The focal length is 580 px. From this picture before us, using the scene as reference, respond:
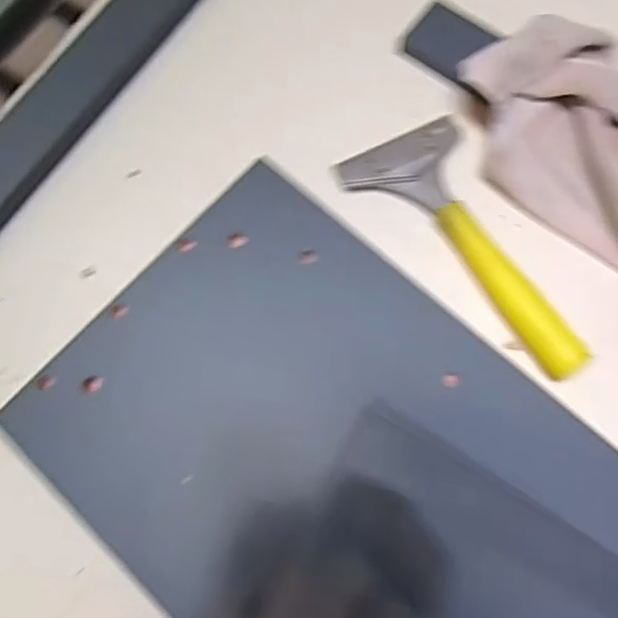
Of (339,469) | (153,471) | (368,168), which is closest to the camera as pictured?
(339,469)

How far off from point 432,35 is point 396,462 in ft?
1.078

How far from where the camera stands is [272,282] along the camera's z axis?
410 millimetres

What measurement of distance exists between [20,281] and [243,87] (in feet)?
0.749

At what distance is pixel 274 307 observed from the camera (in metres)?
0.407

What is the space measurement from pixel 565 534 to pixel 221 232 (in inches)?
11.67

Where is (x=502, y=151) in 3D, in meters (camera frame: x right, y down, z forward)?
(0.141, -0.115, 0.412)

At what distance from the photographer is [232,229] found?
41.9 cm

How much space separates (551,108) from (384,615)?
13.41 inches

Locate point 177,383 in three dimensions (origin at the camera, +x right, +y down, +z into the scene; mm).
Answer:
(-88, 50, 405)

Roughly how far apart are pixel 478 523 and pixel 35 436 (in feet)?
0.958

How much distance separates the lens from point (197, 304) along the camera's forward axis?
414 millimetres

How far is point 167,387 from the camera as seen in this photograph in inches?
15.95

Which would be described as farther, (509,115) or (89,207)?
(89,207)

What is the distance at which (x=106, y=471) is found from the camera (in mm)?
397

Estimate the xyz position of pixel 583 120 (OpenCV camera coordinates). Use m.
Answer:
(0.194, -0.134, 0.396)

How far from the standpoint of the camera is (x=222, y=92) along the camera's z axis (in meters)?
0.479

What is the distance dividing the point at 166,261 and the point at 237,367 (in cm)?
9.1

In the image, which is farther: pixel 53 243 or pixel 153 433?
pixel 53 243

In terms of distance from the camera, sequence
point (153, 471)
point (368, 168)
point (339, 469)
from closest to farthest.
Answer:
point (339, 469) < point (153, 471) < point (368, 168)

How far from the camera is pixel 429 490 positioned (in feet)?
1.186

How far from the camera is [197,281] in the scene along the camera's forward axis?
41.5cm

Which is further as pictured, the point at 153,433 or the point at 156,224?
the point at 156,224
